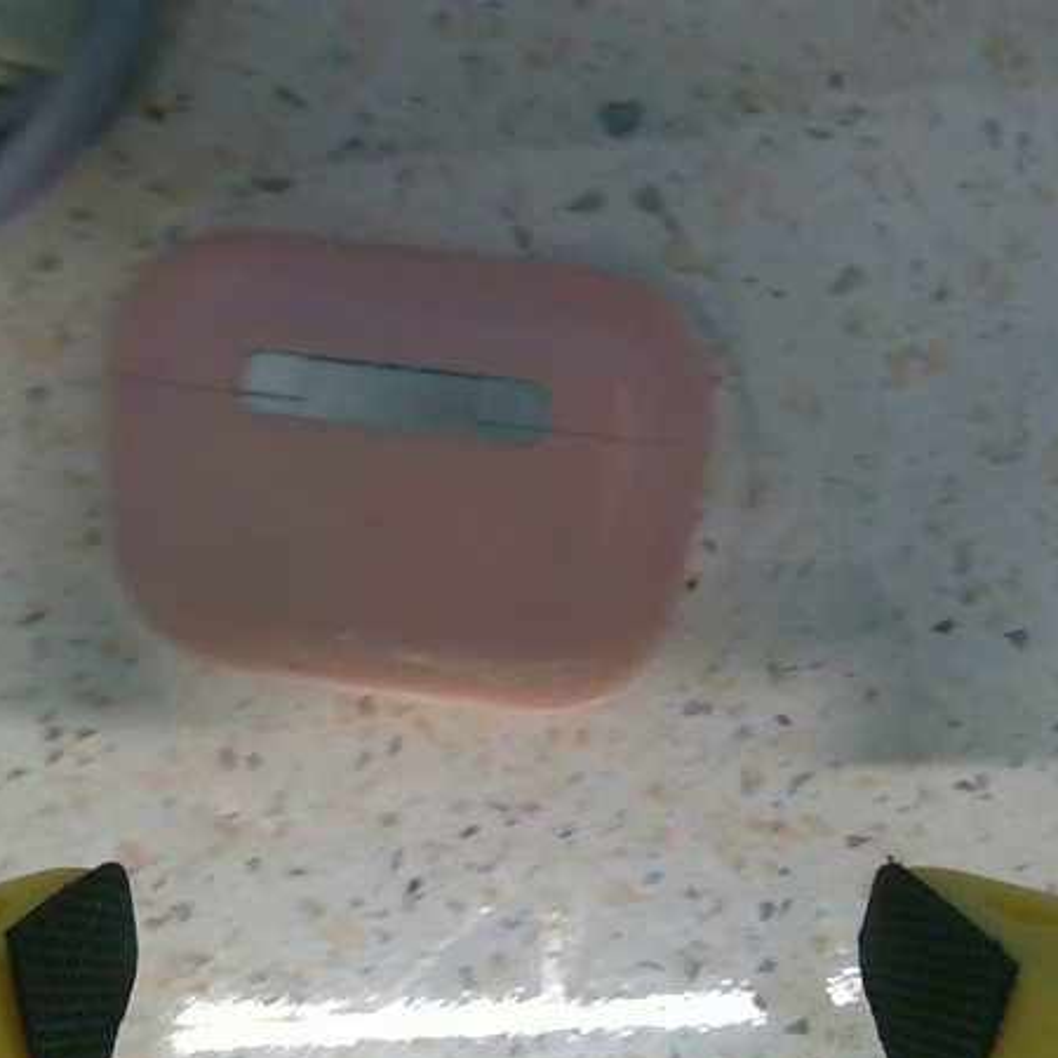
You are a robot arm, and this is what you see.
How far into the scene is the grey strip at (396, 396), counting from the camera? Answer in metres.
0.099 m
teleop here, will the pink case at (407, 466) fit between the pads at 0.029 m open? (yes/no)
No
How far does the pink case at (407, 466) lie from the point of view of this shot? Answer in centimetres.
10.0 cm
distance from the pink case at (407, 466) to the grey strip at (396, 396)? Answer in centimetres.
0.8 cm
